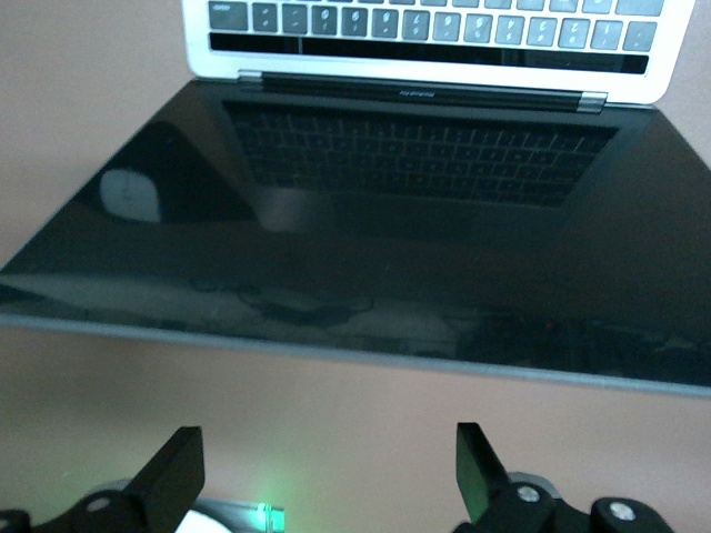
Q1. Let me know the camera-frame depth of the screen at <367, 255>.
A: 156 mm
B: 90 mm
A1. A

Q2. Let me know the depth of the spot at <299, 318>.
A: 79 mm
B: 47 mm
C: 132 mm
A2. C

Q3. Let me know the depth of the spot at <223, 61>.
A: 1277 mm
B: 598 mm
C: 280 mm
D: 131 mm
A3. C

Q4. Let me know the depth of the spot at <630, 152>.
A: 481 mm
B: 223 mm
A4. B

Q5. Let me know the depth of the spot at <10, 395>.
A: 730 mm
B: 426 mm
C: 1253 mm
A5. B

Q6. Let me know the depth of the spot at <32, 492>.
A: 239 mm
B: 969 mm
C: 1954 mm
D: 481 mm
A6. D

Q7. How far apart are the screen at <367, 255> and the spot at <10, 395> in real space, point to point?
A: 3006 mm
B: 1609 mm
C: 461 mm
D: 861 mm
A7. C

